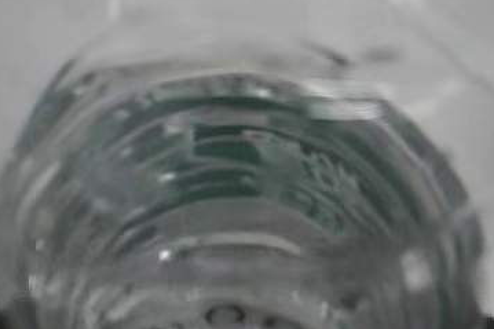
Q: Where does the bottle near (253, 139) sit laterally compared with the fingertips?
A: 1.0 centimeters right
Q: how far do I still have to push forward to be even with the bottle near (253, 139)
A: 9.1 centimeters
